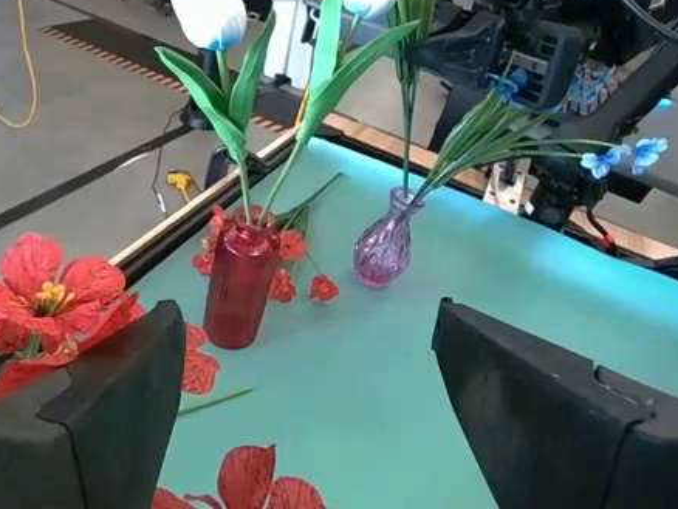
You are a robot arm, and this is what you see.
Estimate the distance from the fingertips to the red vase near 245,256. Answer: 0.284 m
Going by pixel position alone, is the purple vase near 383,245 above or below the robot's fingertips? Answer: above
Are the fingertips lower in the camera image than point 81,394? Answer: no
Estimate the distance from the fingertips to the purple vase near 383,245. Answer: 0.432 m
